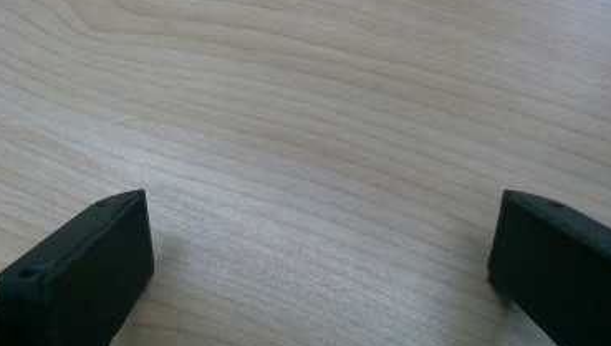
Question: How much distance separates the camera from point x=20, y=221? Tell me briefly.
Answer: 10.0 centimetres, roughly.

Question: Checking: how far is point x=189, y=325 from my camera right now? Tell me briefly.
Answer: Approximately 8.9 centimetres.

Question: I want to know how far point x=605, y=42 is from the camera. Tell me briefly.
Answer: Roughly 14.1 centimetres from the viewpoint.

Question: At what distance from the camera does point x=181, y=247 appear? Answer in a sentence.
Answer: I'd say 9.8 centimetres.

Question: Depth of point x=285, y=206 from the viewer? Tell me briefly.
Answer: Roughly 10.5 centimetres.

